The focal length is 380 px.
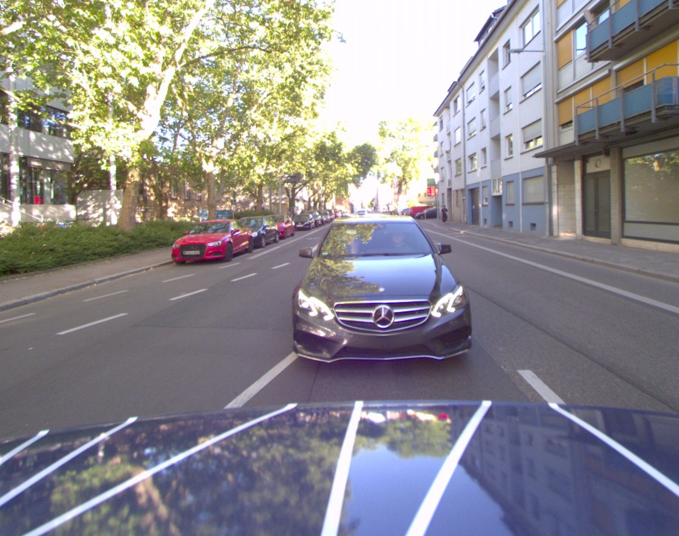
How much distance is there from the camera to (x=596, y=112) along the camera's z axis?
10750 mm

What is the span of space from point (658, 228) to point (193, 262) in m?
14.2

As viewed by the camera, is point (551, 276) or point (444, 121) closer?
point (551, 276)

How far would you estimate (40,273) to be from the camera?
35.0 feet

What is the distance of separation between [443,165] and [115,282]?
119 feet

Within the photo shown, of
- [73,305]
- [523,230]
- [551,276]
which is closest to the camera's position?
[73,305]

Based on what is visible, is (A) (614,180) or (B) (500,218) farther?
(B) (500,218)

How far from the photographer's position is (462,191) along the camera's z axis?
33.3 meters

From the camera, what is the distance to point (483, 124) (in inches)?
1024

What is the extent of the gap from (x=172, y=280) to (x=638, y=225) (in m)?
14.1

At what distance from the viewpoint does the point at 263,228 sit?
17738 mm

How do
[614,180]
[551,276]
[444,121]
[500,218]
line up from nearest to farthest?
[551,276], [614,180], [500,218], [444,121]

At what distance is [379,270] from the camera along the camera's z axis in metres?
4.56

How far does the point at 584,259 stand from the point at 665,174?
480 centimetres

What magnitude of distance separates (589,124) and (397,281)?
36.9ft

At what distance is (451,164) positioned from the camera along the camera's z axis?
3812 centimetres

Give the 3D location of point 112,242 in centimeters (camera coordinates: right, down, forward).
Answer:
(-788, -100, 1369)

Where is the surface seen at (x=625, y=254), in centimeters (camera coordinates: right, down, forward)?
(892, -46, 1130)

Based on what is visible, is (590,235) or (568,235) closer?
(590,235)

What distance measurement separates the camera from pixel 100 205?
124ft

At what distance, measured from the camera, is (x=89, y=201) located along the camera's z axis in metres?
37.8

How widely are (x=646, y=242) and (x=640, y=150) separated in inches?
115

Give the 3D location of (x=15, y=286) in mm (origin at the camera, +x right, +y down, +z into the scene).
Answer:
(-7772, 360, 9742)
